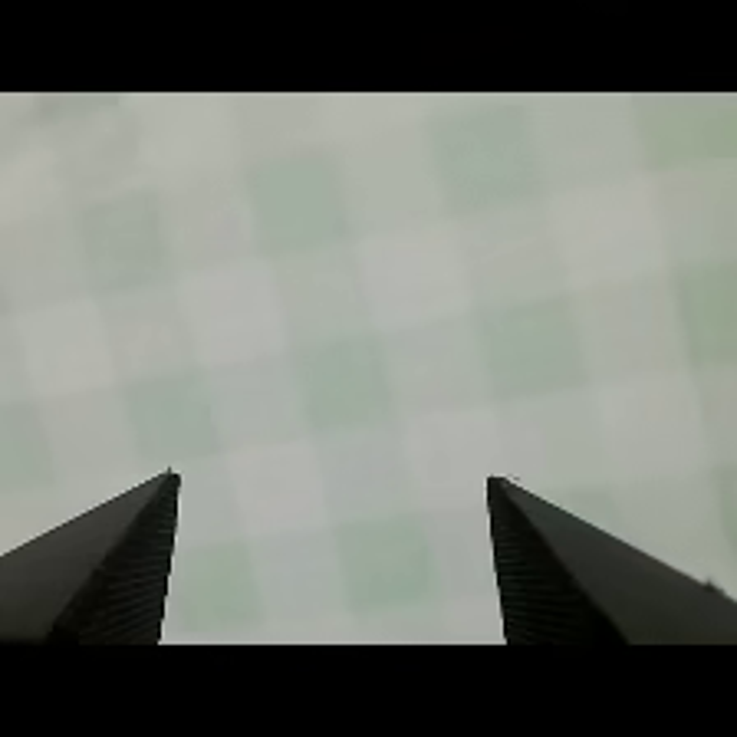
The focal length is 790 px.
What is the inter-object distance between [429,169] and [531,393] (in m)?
0.099

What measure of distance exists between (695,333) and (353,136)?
0.514 feet

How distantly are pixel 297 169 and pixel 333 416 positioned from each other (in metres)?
0.104

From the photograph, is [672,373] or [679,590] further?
[672,373]

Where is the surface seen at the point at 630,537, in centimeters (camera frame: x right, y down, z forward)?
(11.7, 6.4, 32.2)

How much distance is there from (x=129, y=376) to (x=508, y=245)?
0.559ft

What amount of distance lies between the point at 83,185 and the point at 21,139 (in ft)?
0.113

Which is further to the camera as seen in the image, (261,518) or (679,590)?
(261,518)

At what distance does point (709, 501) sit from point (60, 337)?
11.06 inches

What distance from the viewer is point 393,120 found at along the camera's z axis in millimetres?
318

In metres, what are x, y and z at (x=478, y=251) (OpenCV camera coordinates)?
(0.054, -0.052, 0.318)

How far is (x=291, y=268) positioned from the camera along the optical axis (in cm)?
33.0

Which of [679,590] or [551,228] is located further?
[551,228]

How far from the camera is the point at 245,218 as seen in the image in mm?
331

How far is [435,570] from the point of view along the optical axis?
0.336 meters

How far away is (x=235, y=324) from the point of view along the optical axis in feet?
1.104

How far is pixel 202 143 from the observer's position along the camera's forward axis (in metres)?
0.330

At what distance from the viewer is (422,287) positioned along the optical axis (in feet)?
1.060

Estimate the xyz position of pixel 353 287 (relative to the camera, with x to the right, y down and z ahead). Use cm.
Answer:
(0.4, -3.9, 32.7)

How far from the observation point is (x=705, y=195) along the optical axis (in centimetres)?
30.3

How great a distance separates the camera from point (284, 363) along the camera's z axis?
13.20 inches
